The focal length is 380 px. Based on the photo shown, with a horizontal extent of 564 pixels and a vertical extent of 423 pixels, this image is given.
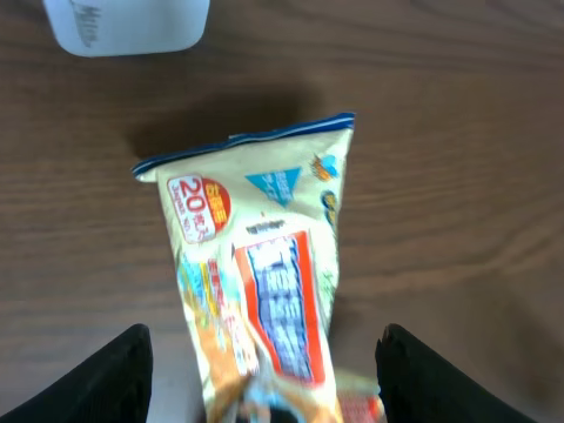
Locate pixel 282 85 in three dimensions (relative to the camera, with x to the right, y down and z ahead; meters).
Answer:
(0.000, -0.096, 0.291)

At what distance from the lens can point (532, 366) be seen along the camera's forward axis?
0.36 meters

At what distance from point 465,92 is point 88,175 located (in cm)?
33.0

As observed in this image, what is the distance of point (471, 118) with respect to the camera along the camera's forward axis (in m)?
0.36

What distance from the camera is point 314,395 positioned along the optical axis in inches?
8.07

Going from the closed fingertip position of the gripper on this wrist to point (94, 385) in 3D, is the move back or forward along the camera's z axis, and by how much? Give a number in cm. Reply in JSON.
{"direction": "back", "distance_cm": 2.7}

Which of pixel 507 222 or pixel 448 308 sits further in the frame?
pixel 507 222

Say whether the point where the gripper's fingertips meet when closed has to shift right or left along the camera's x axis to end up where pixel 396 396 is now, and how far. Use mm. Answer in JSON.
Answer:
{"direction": "right", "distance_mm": 29}

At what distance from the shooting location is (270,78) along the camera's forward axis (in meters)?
0.29

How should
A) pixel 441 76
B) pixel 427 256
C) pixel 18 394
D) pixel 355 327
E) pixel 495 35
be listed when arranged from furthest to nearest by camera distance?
pixel 495 35 → pixel 441 76 → pixel 427 256 → pixel 355 327 → pixel 18 394

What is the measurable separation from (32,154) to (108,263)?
0.08 m

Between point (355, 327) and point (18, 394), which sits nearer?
point (18, 394)

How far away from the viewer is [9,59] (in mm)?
223

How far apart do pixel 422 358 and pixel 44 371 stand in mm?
230

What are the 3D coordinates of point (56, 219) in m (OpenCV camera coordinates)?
(-0.139, 0.005, 0.227)

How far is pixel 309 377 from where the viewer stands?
205 mm

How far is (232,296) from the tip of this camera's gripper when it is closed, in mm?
118

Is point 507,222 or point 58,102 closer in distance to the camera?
point 58,102

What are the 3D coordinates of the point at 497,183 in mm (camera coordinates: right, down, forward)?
(201, -26, 366)

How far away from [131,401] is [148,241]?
0.566 ft

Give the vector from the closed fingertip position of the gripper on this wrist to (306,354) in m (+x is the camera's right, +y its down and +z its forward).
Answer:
(0.018, 0.043, 0.110)

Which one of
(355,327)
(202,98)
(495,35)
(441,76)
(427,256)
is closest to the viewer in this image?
(202,98)

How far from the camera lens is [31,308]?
0.714ft

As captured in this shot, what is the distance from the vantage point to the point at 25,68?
22.6 centimetres

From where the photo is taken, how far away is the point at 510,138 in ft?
1.24

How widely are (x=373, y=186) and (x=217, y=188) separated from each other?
154 millimetres

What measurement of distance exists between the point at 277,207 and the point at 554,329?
339 millimetres
